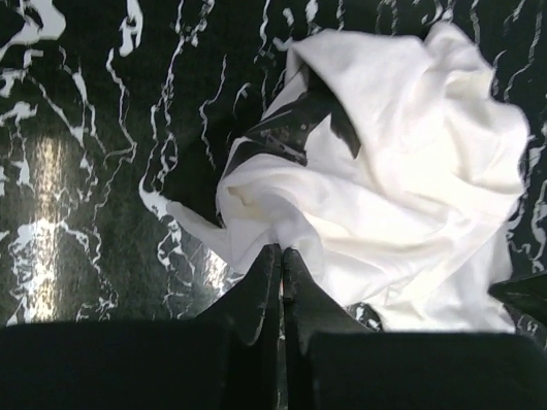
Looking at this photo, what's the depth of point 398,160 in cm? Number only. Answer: 29.2
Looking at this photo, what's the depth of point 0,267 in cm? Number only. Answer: 27.0
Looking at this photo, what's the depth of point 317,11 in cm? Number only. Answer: 30.5
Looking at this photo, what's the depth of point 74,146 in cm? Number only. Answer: 27.1
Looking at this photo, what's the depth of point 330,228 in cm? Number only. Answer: 26.4
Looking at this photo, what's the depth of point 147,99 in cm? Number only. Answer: 28.0
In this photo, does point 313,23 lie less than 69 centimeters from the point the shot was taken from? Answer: Yes
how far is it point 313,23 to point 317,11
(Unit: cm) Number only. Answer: 0.9
